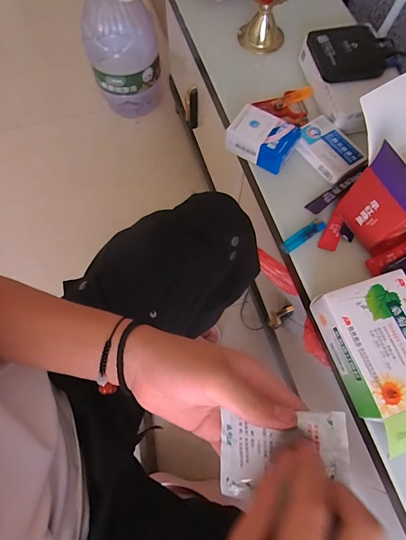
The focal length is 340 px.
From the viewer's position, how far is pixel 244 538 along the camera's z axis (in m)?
0.200

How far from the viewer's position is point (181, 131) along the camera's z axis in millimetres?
1177

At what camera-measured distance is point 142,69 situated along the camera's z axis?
1063mm

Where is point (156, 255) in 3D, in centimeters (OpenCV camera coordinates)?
(-6.3, -2.0, 46.5)

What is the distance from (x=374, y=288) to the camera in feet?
1.411

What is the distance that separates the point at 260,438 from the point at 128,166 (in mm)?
1079

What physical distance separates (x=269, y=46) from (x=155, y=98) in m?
0.585

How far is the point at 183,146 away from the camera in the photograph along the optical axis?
1152 millimetres

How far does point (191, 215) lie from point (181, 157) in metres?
0.721

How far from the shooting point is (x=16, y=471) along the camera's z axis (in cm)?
29.3

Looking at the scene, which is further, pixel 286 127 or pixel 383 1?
pixel 383 1

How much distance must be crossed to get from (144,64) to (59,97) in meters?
0.365

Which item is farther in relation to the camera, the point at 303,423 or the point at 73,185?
the point at 73,185

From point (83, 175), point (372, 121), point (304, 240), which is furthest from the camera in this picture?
point (83, 175)

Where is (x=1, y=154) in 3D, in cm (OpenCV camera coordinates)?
(-66.8, -38.2, 113.7)

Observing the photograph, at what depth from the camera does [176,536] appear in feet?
1.343

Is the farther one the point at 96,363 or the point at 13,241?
the point at 13,241

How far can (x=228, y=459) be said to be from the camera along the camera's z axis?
247 millimetres

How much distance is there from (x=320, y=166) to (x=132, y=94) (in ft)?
2.623

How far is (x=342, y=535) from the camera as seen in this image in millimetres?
173

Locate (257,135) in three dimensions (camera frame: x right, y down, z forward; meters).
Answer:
(0.088, -0.216, 0.551)

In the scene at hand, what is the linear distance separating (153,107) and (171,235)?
35.58 inches

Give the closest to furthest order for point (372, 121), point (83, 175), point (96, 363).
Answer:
point (96, 363) < point (372, 121) < point (83, 175)
